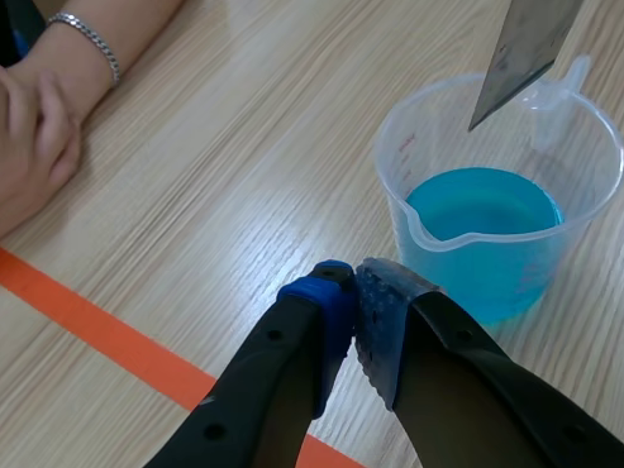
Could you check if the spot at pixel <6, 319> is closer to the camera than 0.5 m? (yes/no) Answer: yes
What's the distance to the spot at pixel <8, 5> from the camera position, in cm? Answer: 50.4 cm.
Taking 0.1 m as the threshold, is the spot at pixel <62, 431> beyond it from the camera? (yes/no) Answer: yes
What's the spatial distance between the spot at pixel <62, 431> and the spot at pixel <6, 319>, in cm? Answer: The distance is about 8.9 cm.
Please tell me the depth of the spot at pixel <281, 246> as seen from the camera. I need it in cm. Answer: The camera is 29.4 cm from the spot at pixel <281, 246>.
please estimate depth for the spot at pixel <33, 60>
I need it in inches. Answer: Close to 14.7 in.
